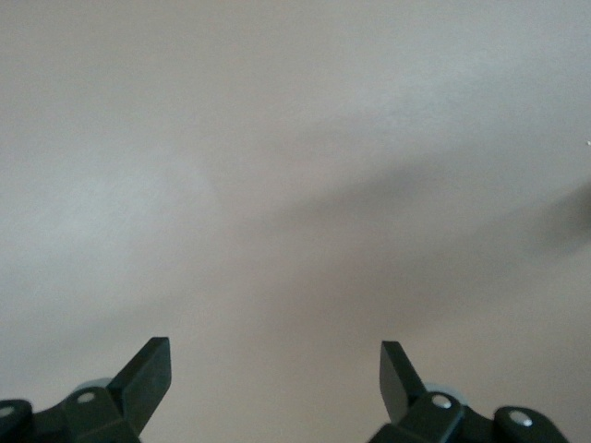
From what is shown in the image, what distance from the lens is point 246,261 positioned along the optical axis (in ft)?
1.411

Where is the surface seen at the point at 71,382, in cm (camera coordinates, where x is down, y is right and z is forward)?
(18.7, -27.0, 42.2)

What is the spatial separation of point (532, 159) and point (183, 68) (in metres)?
0.448

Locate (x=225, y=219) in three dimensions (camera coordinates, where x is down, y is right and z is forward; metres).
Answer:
(-0.007, -0.085, 0.419)

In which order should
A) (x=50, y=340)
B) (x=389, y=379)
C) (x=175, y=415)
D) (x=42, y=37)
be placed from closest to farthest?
(x=389, y=379) < (x=42, y=37) < (x=50, y=340) < (x=175, y=415)

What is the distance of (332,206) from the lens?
1.431 ft

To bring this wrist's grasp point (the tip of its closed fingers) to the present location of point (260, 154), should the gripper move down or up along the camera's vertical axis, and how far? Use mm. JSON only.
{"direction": "up", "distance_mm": 144}

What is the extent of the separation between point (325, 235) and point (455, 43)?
0.922 feet

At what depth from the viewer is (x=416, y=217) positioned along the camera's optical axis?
0.455 m

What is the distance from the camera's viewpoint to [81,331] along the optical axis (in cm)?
41.5

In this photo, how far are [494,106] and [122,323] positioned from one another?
0.528m

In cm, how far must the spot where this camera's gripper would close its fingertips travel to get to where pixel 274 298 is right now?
28.1

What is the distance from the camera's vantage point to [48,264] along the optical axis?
0.398 m

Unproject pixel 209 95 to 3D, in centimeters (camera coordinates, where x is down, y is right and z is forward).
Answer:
(-14.5, -9.9, 39.7)

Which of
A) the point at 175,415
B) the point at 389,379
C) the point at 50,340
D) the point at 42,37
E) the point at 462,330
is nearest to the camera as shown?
the point at 389,379

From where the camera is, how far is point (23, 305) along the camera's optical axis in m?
0.401

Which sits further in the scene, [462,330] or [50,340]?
[462,330]

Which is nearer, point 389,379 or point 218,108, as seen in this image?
point 389,379

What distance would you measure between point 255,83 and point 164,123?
0.361ft

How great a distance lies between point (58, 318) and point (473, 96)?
0.563 metres

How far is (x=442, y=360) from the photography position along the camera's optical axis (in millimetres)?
492

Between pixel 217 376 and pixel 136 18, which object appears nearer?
pixel 136 18

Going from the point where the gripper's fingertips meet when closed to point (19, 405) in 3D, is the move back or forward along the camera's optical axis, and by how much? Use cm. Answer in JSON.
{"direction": "back", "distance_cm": 6.5}

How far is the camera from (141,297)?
41.9cm

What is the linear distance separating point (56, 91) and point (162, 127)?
0.111 meters

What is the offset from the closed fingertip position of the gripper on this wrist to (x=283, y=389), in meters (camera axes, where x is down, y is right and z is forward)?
(0.152, -0.008, 0.299)

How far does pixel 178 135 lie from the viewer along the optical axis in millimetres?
398
